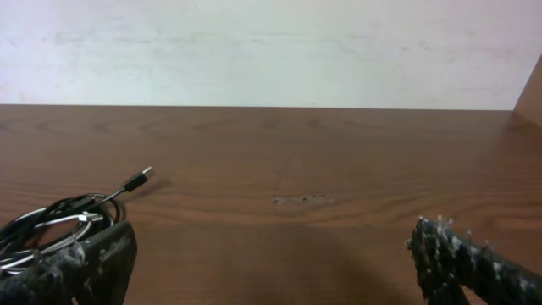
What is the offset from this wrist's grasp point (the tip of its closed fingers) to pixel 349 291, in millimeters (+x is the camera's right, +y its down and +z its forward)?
(75, 94, 157)

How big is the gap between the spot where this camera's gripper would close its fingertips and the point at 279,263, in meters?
0.20

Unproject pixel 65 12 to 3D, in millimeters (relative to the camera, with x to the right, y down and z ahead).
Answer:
(-386, -265, 519)

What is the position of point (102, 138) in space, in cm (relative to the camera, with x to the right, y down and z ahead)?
(-29.9, -2.3, 49.3)

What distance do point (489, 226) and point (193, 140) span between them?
44.0cm

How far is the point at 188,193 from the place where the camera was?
36.8 centimetres

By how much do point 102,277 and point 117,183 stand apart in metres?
0.35

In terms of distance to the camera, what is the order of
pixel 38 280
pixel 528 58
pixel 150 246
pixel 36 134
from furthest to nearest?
1. pixel 528 58
2. pixel 36 134
3. pixel 150 246
4. pixel 38 280

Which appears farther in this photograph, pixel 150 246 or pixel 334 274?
pixel 150 246

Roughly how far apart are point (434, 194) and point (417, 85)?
0.999 ft

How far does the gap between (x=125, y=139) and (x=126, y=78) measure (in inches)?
6.61

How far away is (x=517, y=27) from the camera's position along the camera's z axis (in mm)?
517

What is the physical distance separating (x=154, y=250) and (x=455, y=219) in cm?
34.8

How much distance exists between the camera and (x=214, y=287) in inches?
10.06

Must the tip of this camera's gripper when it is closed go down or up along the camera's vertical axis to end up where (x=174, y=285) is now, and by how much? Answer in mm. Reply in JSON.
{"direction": "down", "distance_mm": 92}

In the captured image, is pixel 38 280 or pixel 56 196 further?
pixel 56 196

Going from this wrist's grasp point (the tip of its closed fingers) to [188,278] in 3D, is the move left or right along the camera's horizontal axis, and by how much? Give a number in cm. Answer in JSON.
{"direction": "left", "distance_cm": 7.7}

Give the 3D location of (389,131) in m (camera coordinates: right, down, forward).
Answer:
(0.227, -0.037, 0.516)

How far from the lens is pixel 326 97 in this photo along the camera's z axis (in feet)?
1.95

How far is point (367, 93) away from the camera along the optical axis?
1.931 ft

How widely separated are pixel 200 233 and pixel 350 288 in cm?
16.7

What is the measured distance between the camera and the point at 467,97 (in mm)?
589

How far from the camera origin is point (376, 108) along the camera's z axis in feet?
1.98

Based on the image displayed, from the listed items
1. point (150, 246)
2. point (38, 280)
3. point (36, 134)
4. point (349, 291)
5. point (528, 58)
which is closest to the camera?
point (38, 280)

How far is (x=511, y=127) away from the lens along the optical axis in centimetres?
53.2

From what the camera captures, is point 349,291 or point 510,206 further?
point 510,206

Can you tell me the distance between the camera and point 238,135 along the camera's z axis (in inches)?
19.66
